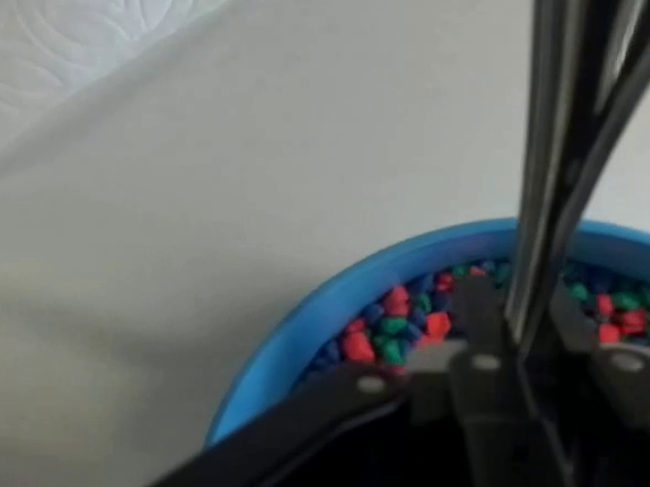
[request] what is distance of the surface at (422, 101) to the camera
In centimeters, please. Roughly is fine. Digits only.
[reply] 25
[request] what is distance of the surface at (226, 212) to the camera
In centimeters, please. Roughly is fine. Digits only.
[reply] 27
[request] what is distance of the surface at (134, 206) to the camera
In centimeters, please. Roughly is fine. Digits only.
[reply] 27
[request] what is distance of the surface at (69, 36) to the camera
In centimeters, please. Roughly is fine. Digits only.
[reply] 26
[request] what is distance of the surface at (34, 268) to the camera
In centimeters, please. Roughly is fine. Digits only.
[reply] 28
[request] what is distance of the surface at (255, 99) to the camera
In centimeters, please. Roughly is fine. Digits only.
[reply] 26
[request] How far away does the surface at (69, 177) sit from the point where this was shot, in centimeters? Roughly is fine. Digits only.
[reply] 27
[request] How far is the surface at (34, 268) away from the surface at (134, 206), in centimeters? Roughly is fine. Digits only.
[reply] 4
